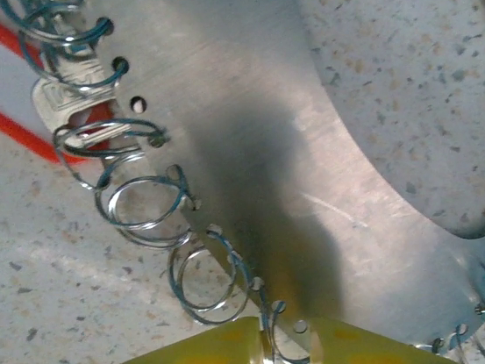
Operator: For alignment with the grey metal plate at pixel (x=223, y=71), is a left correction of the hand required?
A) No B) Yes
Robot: B) Yes
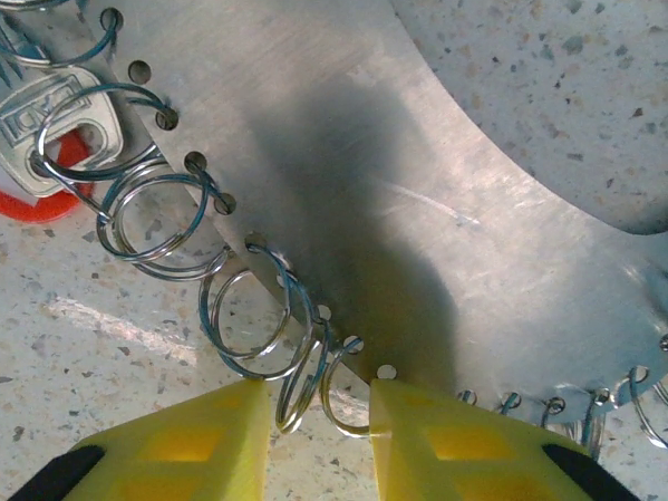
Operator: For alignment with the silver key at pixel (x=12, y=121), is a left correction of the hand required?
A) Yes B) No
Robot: A) Yes
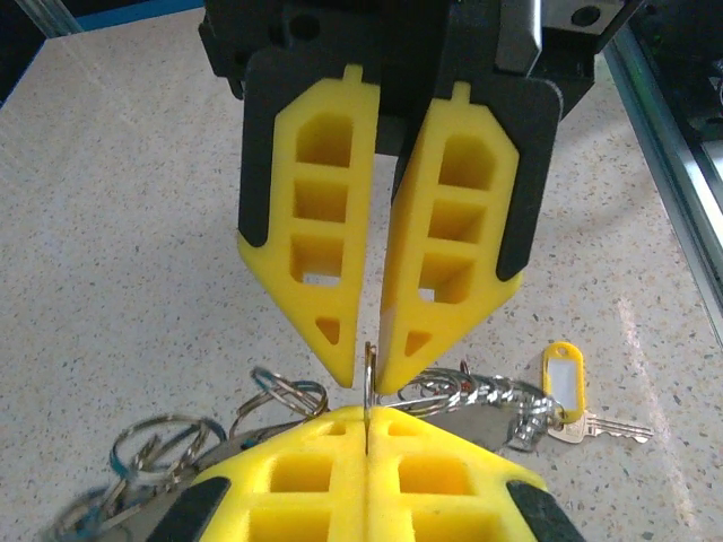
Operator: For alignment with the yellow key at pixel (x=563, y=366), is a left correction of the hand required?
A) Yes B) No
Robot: B) No
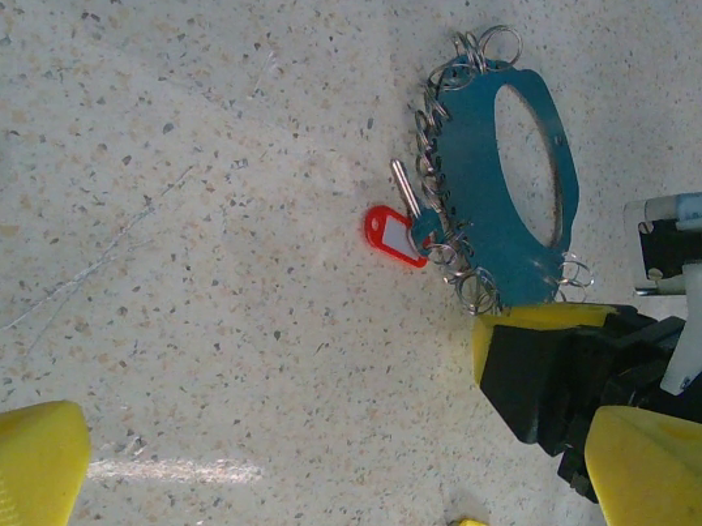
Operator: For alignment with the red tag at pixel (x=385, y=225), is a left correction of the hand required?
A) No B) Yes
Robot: A) No
